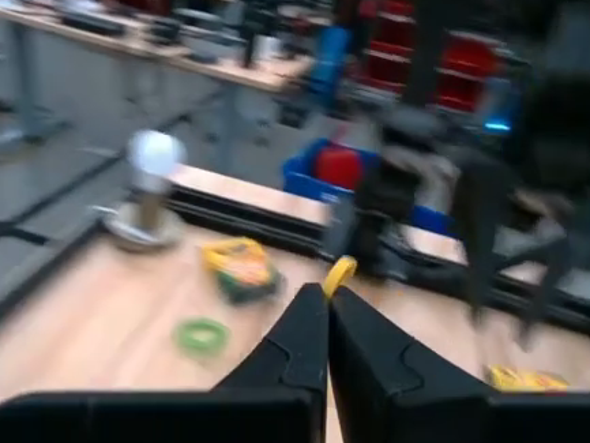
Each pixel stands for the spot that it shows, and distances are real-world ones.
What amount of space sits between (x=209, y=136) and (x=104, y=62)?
5.508ft

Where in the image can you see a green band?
[200, 333]

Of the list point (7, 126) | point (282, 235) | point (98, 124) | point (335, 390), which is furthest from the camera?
point (98, 124)

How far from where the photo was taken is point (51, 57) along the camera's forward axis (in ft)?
12.48

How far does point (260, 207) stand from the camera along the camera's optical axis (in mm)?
726

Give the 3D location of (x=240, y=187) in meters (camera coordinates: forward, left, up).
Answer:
(0.794, 0.098, 0.061)

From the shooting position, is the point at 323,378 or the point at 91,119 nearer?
the point at 323,378

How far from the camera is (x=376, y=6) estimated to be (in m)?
3.67

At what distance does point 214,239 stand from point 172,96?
3.26m

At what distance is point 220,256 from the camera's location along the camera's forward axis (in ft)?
1.90

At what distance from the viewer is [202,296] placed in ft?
1.79

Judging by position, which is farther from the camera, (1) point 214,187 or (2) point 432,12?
(1) point 214,187

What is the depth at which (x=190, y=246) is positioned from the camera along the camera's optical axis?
0.63 m

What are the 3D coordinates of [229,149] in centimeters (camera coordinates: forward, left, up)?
(246.2, 36.6, 40.1)

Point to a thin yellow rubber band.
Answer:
(339, 271)

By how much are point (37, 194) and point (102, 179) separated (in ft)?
1.14

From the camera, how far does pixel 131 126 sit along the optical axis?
119.58 inches

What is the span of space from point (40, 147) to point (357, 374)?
2.92 m

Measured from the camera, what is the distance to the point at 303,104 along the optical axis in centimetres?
201.8
